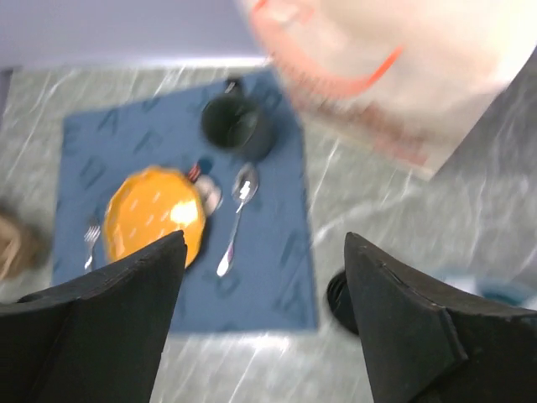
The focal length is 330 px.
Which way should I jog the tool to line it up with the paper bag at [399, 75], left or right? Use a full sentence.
With the gripper as reference, the paper bag at [399, 75] sits to the right.
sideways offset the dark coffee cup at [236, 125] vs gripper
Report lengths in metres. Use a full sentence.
The side-to-side move that centers the gripper on the dark coffee cup at [236, 125] is 0.060 metres left.
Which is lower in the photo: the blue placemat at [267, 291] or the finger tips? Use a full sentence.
The blue placemat at [267, 291] is lower in the photo.
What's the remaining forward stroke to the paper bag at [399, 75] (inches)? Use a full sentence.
The gripper's remaining advance to be level with the paper bag at [399, 75] is 5.5 inches.
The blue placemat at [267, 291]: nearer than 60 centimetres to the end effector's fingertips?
Yes
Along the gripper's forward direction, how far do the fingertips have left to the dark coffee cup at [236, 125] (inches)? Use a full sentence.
The dark coffee cup at [236, 125] lies ahead of the gripper tips, along the gripper axis, by 13.6 inches.
